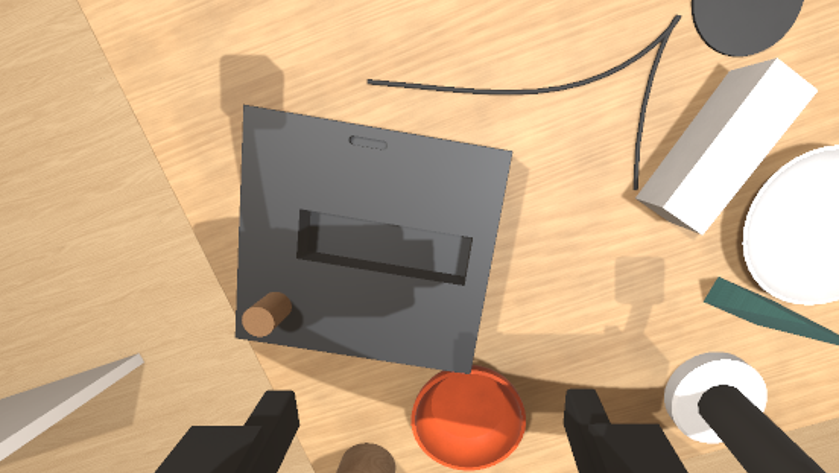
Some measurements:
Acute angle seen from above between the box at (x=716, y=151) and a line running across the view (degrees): 58 deg
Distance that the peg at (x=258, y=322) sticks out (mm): 35mm
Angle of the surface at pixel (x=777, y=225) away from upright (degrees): 90 deg
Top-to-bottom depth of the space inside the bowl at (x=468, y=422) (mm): 28mm
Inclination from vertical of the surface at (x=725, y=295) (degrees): 0 deg
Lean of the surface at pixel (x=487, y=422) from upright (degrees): 89 deg
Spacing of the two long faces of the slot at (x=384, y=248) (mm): 39mm
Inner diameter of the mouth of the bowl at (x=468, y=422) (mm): 100mm
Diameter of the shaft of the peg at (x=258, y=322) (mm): 23mm
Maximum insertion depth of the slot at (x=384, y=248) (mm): 27mm
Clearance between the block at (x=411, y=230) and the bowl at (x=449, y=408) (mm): 13mm
